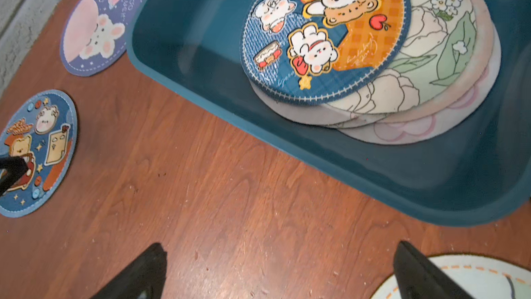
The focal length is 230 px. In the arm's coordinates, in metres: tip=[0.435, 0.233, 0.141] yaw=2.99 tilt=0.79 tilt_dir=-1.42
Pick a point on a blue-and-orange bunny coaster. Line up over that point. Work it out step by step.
Blue-and-orange bunny coaster: pixel (324, 26)
Spot straight below the gripper: (322, 225)
Gap right in the picture ≈ 0.012 m
Gap up in the picture ≈ 0.181 m
Picture right, in the arm's axes = (cos(yaw), sin(yaw)) = (cos(2.99), sin(2.99)) = (-0.989, 0.151)
Picture up, in the arm's axes = (-sin(yaw), cos(yaw)) = (-0.151, -0.989)
Move = gap right × picture right + gap up × picture up = 0.012 × (-0.989, 0.151) + 0.181 × (-0.151, -0.989) = (-0.039, -0.177) m
Target = tip + move = (0.435, 0.233) + (-0.039, -0.177) = (0.396, 0.056) m
Distance to move = √((-0.039)² + (-0.177)²) = 0.181 m
Lined up before the move (within 0.02 m)? 0.181 ≥ 0.02, so no
